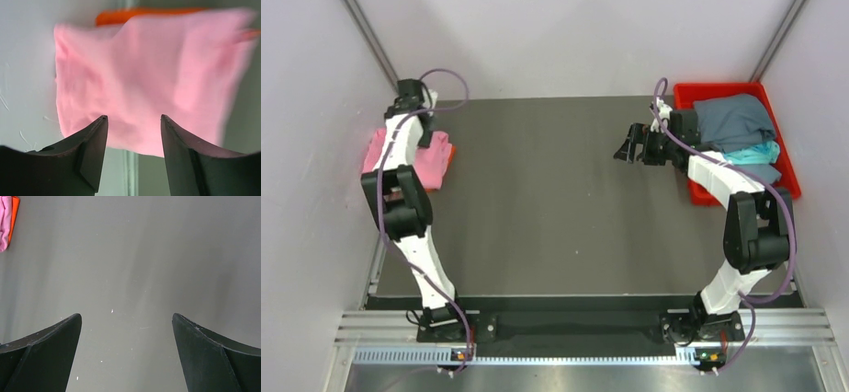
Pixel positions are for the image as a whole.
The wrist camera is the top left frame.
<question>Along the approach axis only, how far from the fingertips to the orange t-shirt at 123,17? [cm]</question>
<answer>Along the gripper's pointing direction, the orange t-shirt at 123,17 lies ahead of the fingertips by 15 cm.</answer>
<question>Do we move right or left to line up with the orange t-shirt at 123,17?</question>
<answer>The side of the gripper that the orange t-shirt at 123,17 is on is the left.</answer>
